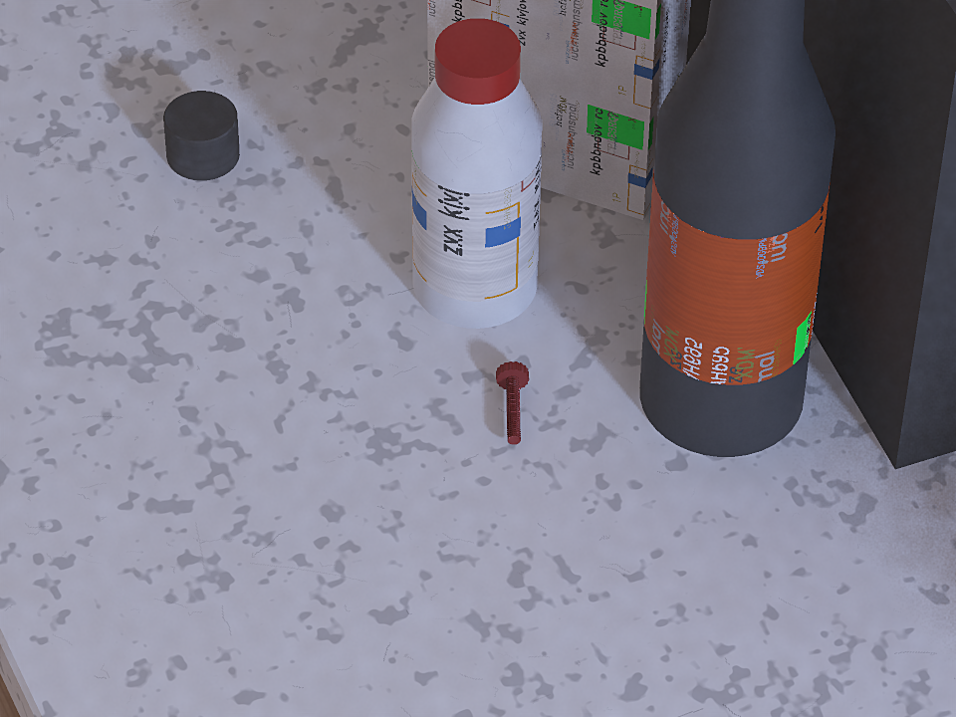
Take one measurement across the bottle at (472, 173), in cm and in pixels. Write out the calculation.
True size ≈ 4.6 cm
Endpoints: (411, 173), (540, 173)
Size in the image = 540 - 411 = 129 px
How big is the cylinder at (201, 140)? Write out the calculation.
True size ≈ 3.4 cm
Endpoints: (198, 90), (204, 179)
Size in the image = sqrt((204 - 198)^2 + (179 - 90)^2) = 89 px
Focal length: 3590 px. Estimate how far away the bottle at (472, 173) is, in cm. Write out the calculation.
Distance = focal length * true size / size in the image = 3590 * 4.6 / 129 = 128.0 cm
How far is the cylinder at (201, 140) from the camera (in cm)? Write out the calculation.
Distance = focal length * true size / size in the image = 3590 * 3.4 / 89 = 137.1 cm
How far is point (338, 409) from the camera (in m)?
1.304
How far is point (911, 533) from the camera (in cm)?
126.9
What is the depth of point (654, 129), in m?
1.338
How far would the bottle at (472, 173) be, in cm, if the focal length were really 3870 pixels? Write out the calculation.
Distance = focal length * true size / size in the image = 3870 * 4.6 / 129 = 138.0 cm
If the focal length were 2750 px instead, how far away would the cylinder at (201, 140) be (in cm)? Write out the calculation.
Distance = focal length * true size / size in the image = 2750 * 3.4 / 89 = 105.1 cm
